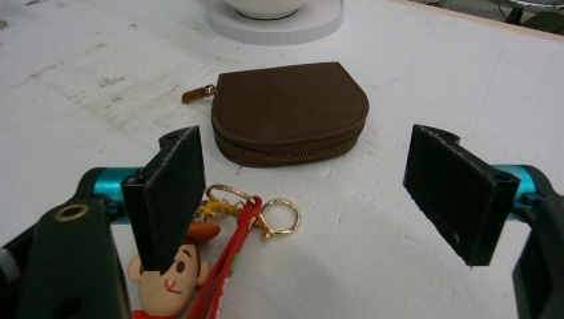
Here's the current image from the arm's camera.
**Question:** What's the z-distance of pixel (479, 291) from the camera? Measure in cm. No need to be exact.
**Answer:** 14

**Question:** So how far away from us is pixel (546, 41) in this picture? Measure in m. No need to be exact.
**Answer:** 0.31

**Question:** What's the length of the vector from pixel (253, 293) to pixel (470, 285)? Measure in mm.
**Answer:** 107

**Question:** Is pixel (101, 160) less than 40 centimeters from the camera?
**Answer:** yes

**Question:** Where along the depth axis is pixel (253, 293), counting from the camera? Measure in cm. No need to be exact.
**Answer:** 14

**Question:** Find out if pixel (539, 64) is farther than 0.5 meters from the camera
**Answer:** no

